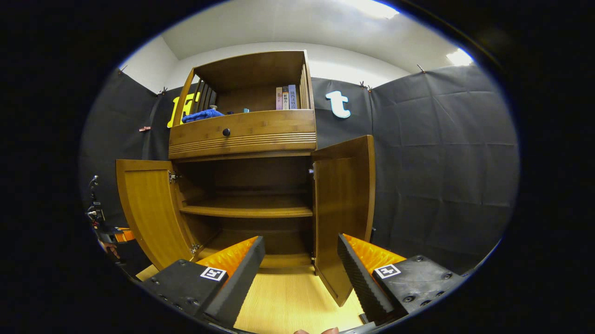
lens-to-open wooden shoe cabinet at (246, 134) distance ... 11.0 inches
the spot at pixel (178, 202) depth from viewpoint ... 11.9 inches
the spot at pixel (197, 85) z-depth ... 13.7 inches
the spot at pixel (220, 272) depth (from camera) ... 2.4 inches
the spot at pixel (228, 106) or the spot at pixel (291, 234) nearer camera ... the spot at pixel (228, 106)
